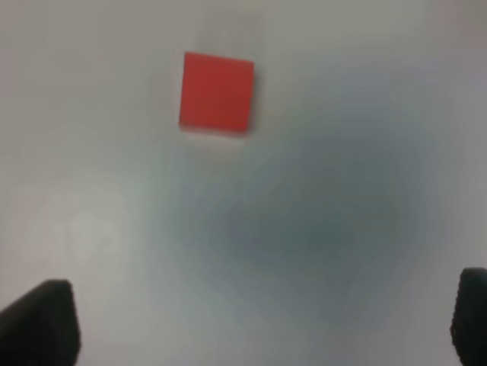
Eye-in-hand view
Determine if the end effector, advanced 30cm along its pointing direction, would still be short of the red block at pixel x=217, y=83. (Y/N)
N
How far must the arm move sideways so the gripper is aligned with the red block at pixel x=217, y=83? Round it.
left 2cm
Find the gripper-frame vertical offset from the pointing axis to the red block at pixel x=217, y=83. Round it.
up 3cm
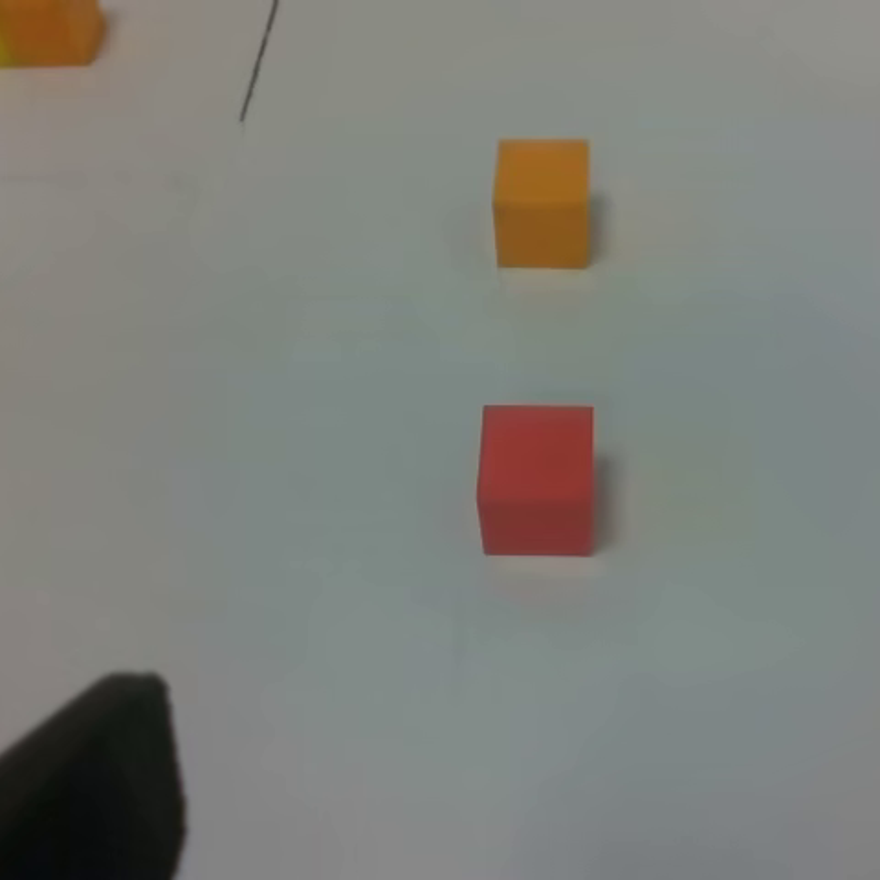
Determine if the end effector, advanced 20cm along its pointing direction, would still be short of the red block at pixel x=534, y=490. (Y/N)
Y
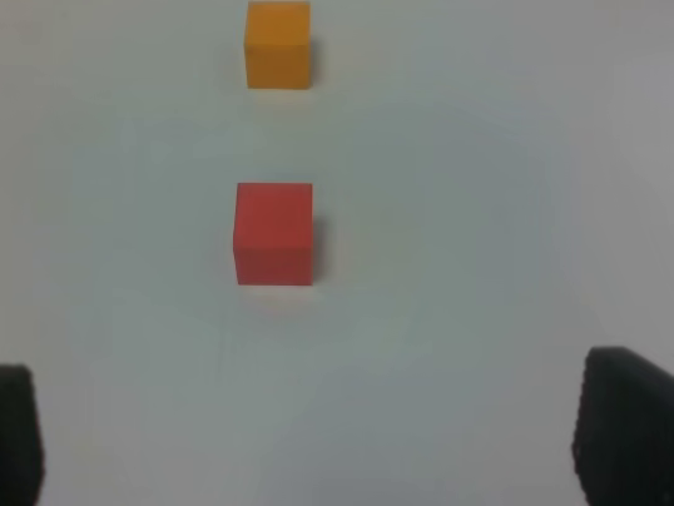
Determine if the end effector, advanced 70cm along its pointing direction, would still be short of the red block at pixel x=274, y=212. (Y/N)
N
